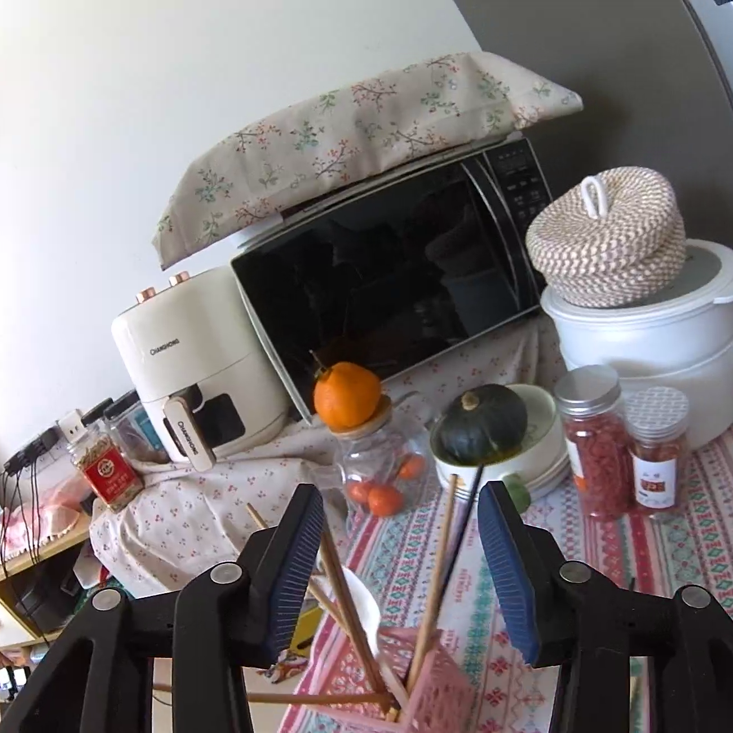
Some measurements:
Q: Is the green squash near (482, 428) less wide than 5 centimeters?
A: Nope
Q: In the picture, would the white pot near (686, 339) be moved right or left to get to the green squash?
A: left
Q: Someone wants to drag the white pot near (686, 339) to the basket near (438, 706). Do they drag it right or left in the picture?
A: left
